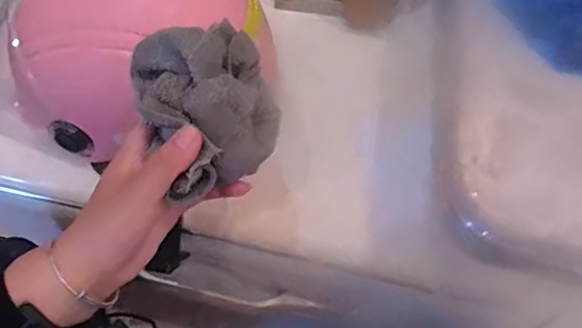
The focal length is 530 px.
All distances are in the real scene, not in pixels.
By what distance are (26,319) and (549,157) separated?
1.117 ft

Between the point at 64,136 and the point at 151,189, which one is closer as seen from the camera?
the point at 151,189

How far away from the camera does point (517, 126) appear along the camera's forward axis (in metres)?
0.383

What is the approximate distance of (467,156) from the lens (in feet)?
1.221

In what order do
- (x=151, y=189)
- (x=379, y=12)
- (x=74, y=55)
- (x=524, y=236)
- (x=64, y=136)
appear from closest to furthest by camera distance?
(x=151, y=189) < (x=524, y=236) < (x=74, y=55) < (x=64, y=136) < (x=379, y=12)

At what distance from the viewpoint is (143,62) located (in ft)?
1.115

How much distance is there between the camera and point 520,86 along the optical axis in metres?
0.392

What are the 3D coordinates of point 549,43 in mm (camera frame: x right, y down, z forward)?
(174, -85, 395)

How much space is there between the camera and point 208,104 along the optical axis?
0.309 metres

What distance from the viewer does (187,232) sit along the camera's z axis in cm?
48.7

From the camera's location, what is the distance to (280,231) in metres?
0.486

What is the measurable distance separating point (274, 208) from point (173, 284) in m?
0.149

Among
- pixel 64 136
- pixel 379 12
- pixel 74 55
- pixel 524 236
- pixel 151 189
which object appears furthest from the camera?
pixel 379 12

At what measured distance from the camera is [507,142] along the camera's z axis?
14.90 inches

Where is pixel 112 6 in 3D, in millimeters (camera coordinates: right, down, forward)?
(-144, -127, 401)

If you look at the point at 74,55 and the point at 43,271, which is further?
the point at 74,55

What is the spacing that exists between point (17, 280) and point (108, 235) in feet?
0.209

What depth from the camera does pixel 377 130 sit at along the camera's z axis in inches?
20.48

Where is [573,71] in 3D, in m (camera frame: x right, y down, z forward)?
(0.189, -0.065, 0.397)

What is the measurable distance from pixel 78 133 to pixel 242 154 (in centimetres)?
19.7

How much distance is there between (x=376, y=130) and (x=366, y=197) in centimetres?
6.8

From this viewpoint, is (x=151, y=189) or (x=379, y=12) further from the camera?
(x=379, y=12)

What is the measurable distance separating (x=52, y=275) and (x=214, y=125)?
0.131 metres
